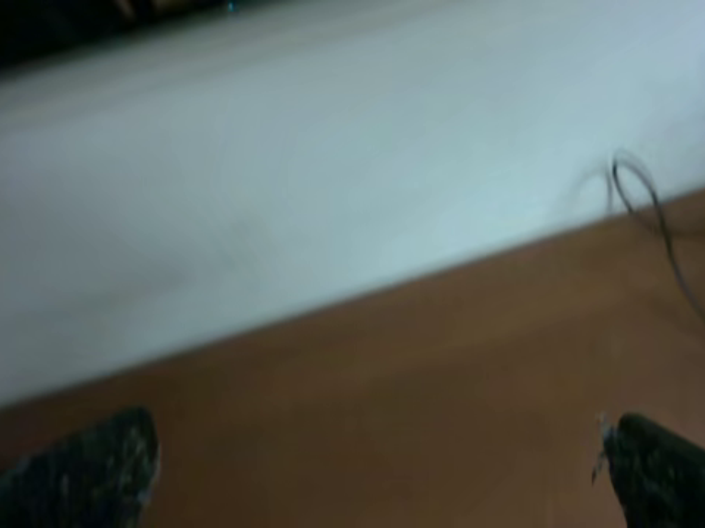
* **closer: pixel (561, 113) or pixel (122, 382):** pixel (561, 113)
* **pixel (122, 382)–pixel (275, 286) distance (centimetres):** 25.4
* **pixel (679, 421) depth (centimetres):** 46.5
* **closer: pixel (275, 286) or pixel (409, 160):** pixel (409, 160)
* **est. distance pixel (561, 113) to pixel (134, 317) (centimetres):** 63.1
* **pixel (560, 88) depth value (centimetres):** 55.4
